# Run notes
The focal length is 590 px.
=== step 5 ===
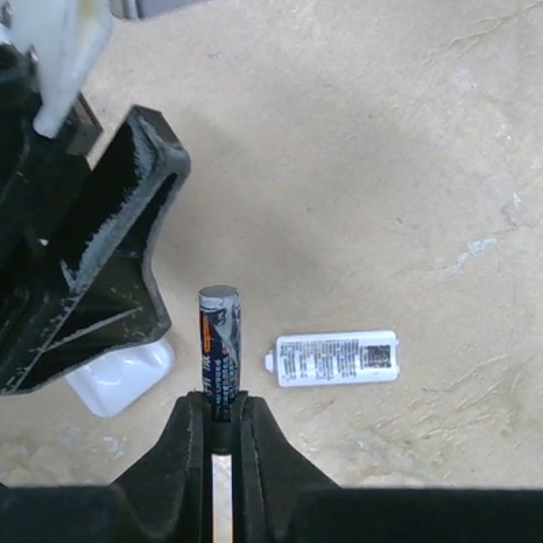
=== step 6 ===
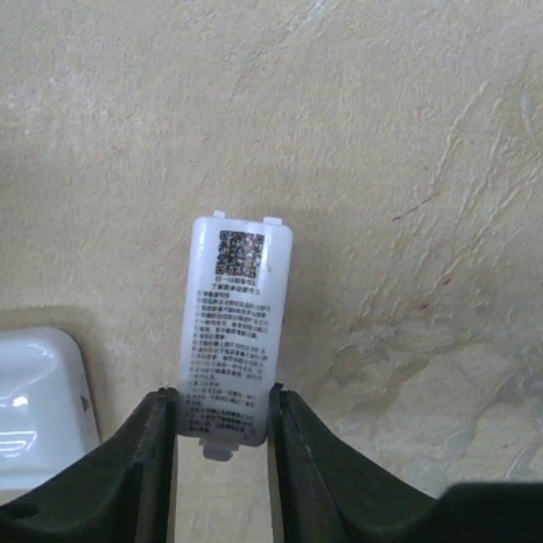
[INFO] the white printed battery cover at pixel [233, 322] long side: 0.06m
